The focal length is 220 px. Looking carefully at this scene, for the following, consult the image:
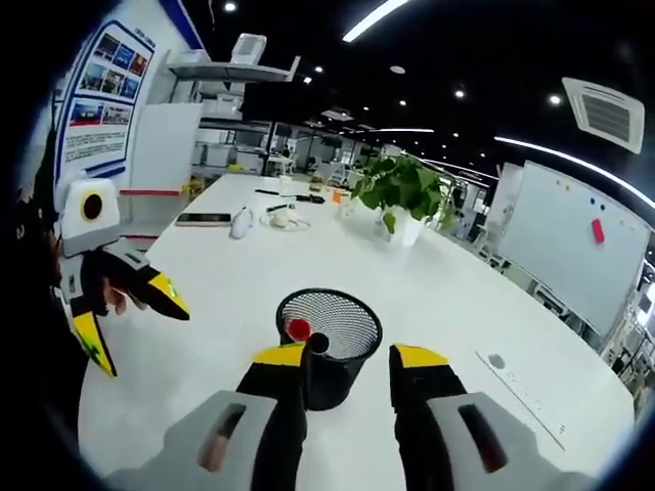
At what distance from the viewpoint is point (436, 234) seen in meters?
1.117

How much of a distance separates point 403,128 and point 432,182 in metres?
4.903

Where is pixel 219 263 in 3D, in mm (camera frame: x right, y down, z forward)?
(-234, 24, 362)

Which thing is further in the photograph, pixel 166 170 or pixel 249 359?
pixel 166 170

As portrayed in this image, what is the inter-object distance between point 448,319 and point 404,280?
5.91 inches

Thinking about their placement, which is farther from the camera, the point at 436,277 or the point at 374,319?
the point at 436,277

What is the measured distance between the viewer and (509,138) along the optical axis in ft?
9.082

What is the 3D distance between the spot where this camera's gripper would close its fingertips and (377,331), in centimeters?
5.1

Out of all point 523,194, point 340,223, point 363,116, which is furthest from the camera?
point 363,116

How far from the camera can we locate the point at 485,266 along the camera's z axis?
0.825 metres

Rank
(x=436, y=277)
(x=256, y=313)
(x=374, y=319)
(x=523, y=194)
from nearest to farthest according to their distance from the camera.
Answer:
(x=374, y=319) < (x=256, y=313) < (x=436, y=277) < (x=523, y=194)

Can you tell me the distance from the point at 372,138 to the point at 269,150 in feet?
12.689

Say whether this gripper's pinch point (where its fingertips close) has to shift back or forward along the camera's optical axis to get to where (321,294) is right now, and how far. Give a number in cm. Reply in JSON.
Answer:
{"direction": "forward", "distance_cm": 8.1}

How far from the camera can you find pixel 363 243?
66.2 cm

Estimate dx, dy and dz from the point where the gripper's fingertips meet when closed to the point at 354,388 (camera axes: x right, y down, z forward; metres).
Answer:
(0.002, 0.102, 0.084)

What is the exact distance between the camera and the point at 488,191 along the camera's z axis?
4.345 metres

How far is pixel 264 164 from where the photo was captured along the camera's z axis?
5.472 ft

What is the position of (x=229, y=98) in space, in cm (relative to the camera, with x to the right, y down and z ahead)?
(-121.4, -163.0, 164.4)

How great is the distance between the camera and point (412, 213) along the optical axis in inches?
25.14

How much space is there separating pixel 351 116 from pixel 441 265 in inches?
196.79

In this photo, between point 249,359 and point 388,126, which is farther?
point 388,126

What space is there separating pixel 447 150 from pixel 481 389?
19.708ft

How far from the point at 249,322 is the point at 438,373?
0.841ft

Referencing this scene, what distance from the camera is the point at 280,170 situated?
461.4 centimetres

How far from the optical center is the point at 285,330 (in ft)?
0.484

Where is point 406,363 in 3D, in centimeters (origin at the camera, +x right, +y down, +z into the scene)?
(2.8, 5.0, 8.4)

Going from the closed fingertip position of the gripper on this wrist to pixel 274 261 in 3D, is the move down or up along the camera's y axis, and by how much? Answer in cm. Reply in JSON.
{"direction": "up", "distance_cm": 3.3}
